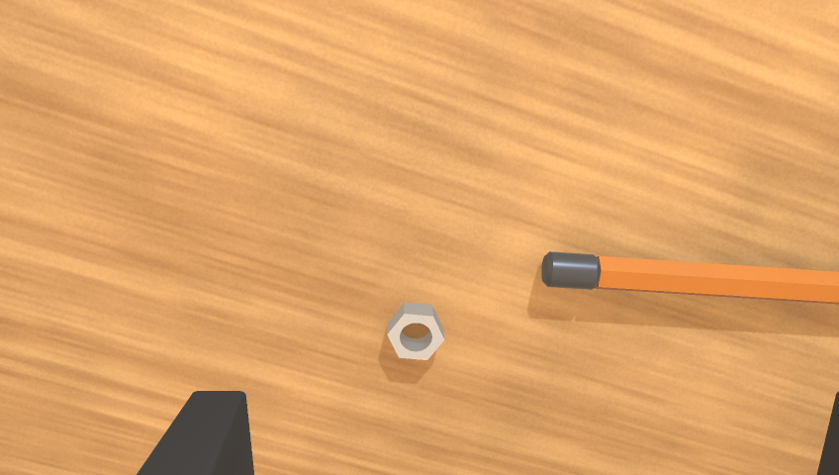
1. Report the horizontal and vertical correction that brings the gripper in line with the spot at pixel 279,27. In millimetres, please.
Left by 48mm, then up by 48mm
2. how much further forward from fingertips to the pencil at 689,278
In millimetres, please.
Approximately 79mm
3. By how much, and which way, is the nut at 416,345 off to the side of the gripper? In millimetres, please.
Left by 17mm
